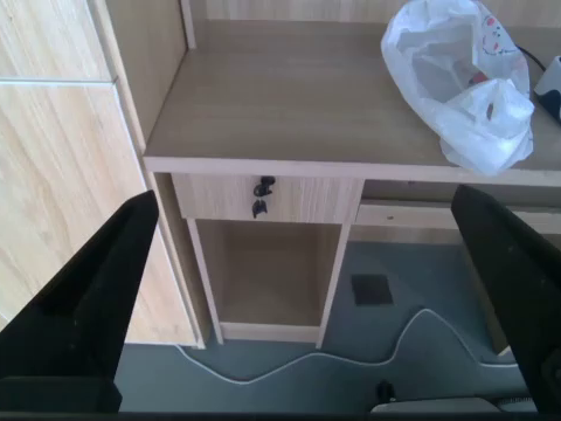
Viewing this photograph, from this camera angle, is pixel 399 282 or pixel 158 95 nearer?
pixel 158 95

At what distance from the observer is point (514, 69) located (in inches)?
20.64

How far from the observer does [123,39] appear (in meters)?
0.405

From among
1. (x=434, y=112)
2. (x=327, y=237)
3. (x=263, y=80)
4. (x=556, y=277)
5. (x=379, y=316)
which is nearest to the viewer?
(x=556, y=277)

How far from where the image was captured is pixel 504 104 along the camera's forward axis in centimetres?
42.1

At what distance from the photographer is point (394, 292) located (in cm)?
103.4

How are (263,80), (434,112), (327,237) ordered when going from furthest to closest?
(327,237)
(263,80)
(434,112)

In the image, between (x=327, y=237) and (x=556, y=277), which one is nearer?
(x=556, y=277)

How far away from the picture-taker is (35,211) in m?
0.544

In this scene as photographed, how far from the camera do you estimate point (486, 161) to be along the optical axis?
0.458m

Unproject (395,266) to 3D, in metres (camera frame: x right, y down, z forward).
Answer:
(0.315, 0.155, 1.085)

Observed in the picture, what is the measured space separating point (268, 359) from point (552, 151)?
69.6 cm

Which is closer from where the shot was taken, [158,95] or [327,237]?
[158,95]

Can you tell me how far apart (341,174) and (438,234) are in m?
0.732

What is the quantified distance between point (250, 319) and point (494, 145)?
2.000 ft

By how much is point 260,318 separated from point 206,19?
24.56 inches

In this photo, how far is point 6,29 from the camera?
0.365 m

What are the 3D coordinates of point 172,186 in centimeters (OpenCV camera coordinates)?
(-16.0, -3.4, 56.3)

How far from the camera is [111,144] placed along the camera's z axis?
0.462m

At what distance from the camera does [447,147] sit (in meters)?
0.493

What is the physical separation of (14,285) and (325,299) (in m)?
0.588

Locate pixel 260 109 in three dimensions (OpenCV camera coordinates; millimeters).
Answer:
(-31, -142, 549)

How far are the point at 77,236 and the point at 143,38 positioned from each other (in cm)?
31.6
